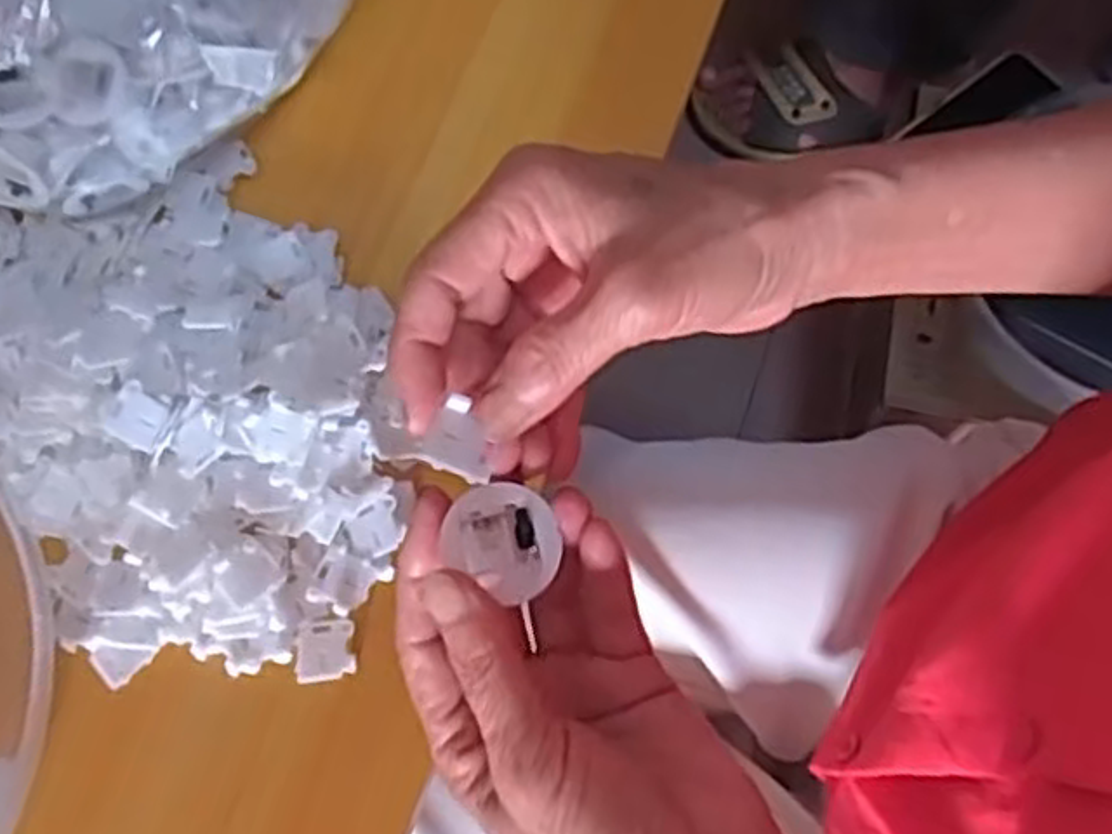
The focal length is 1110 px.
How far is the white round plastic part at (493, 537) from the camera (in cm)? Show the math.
Endpoints: (508, 481), (509, 608)
Physical span ≈ 3.5 cm
Apparent span = sqrt((509 - 508)^2 + (608 - 481)^2) = 127 px
Distance = focal length * physical span / apparent span = 1110 * 3.5 / 127 = 30.6 cm
